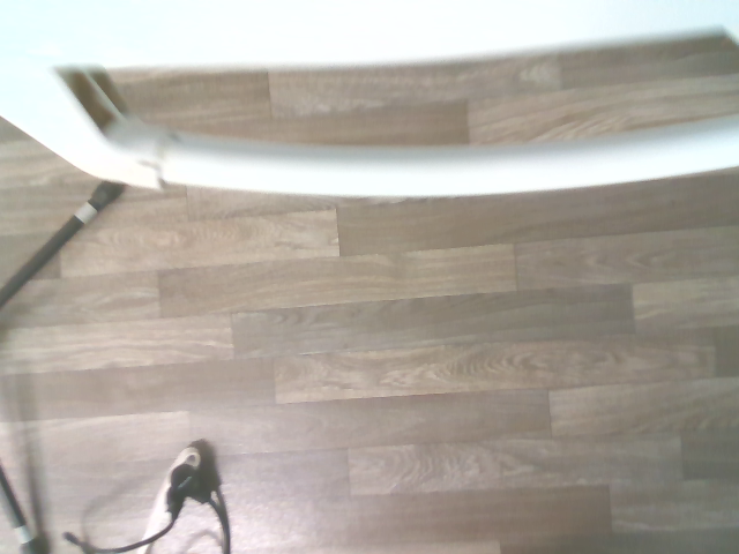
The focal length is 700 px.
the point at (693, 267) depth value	85.7 cm
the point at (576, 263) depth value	86.6 cm
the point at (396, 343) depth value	88.5 cm
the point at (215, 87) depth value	91.5 cm
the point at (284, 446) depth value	89.7 cm
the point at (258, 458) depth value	89.9 cm
